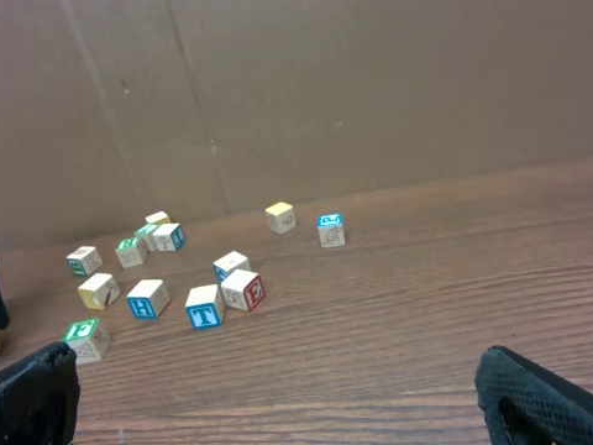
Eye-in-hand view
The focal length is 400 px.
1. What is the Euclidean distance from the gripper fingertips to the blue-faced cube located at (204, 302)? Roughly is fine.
About 0.31 m
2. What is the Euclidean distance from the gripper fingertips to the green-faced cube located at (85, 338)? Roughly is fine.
About 0.36 m
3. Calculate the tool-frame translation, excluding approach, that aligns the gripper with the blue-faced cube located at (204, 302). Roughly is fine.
Left by 0.08 m, down by 0.17 m
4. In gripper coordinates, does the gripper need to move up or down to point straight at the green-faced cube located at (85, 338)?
Down
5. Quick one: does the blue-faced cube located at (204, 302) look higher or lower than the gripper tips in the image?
Higher
